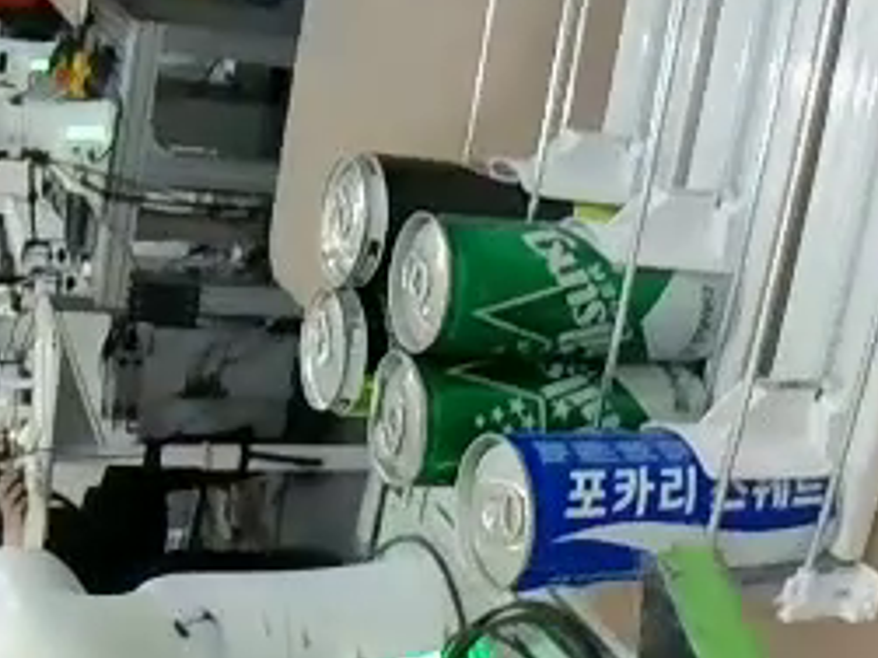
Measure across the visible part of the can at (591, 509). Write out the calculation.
True span ~ 13.4 cm
Endpoints: (455, 515), (826, 499)
Span in the image = sqrt((826 - 455)**2 + (515 - 499)**2) = 371 px
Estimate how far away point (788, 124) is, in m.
0.48
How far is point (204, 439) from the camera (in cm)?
343.9
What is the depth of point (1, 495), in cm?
289.4
